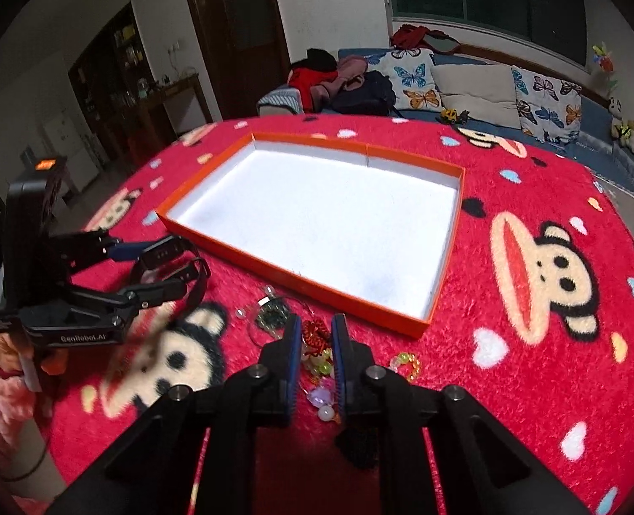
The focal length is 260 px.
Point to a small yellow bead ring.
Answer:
[405, 360]

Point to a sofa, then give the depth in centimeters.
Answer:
(497, 123), 111.6 centimeters

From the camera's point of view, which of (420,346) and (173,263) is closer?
(420,346)

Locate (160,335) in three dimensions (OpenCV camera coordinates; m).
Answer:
(-0.139, 0.069, 0.190)

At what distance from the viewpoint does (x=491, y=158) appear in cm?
29.2

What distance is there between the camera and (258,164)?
34.3cm

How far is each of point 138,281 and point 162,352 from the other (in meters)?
0.078

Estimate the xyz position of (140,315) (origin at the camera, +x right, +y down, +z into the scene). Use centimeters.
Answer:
(-17.4, 5.8, 20.7)

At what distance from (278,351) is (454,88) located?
5.816ft

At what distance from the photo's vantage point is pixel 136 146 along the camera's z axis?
2.076 metres

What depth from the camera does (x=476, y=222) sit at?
0.224m

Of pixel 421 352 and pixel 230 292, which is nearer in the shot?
pixel 421 352

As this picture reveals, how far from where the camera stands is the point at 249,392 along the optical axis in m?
0.066

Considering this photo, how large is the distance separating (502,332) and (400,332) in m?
0.084

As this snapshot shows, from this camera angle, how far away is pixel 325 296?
17.6 cm

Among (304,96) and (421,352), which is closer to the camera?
(421,352)

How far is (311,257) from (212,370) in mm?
124

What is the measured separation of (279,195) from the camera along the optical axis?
286mm

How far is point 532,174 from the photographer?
0.259 m
